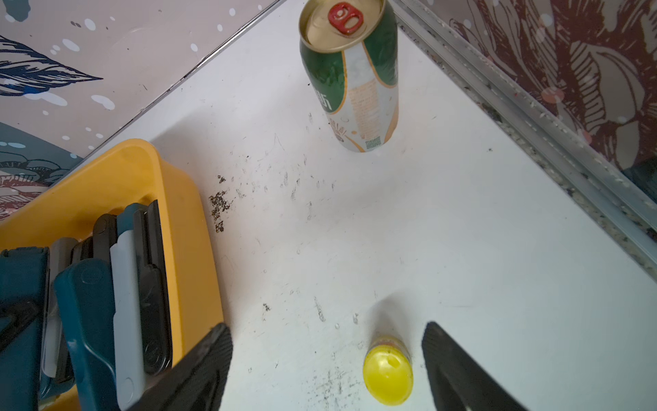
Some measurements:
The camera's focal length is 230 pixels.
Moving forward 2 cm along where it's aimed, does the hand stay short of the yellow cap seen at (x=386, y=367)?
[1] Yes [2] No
1
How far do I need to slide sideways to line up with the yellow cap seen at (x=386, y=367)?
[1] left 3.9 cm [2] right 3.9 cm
2
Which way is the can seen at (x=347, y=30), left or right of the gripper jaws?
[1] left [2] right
2
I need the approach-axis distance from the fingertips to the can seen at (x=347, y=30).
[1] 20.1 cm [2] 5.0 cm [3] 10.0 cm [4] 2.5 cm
3
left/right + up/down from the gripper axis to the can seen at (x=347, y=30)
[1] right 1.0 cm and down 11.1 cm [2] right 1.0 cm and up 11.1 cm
2
